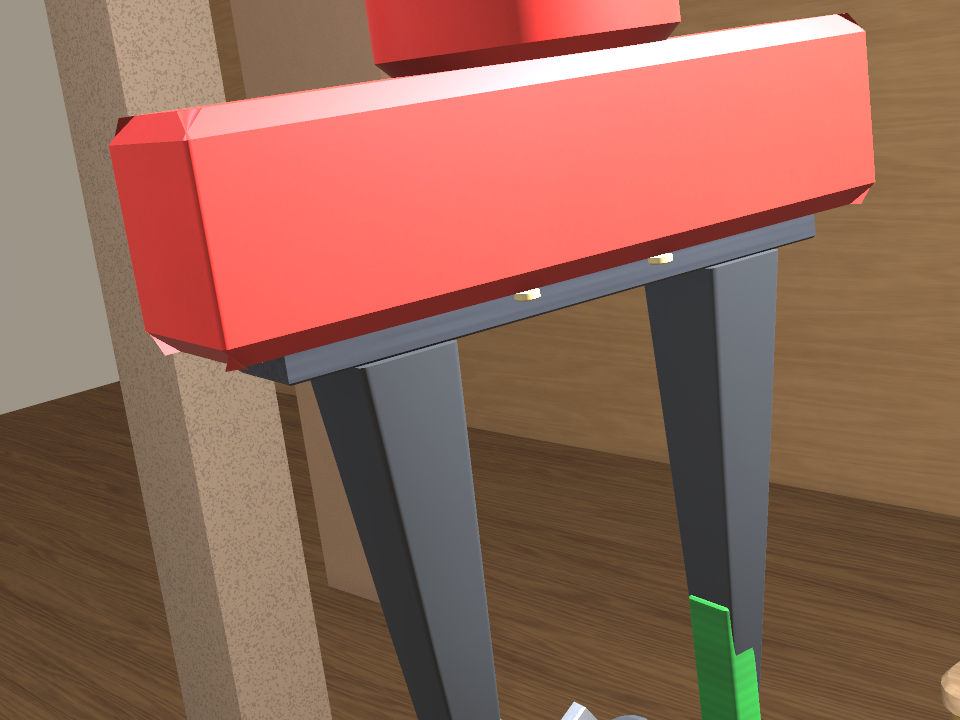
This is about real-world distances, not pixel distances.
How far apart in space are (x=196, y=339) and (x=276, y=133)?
3.6 centimetres

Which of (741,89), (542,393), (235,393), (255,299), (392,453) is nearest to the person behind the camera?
(255,299)

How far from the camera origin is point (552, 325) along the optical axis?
3578 mm

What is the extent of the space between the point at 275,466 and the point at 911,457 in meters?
1.582

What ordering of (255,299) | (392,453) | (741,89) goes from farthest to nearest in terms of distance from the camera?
(741,89) > (392,453) > (255,299)

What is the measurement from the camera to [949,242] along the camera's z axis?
263.6 cm

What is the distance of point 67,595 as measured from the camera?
302.1 centimetres

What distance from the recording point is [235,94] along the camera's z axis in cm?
449.3

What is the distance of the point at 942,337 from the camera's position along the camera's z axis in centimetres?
270.0

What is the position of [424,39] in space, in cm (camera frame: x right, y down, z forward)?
(-1.0, -5.7, 23.1)

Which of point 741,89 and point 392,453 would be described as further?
point 741,89

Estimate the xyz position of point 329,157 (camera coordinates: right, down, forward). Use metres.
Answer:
(-0.024, -0.033, 0.213)

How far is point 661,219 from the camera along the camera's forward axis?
256 mm

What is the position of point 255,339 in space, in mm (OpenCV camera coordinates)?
(-36, -3, 209)

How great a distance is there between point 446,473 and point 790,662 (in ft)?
6.994

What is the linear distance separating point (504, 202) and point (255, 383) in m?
1.579

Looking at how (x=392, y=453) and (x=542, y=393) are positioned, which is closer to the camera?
(x=392, y=453)

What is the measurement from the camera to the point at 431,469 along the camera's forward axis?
0.239 m

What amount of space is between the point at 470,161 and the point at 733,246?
0.075 metres

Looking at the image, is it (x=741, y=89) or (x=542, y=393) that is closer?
(x=741, y=89)

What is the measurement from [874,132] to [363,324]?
104.59 inches

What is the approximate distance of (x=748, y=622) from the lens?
299mm

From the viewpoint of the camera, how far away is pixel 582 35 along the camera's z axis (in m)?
0.226
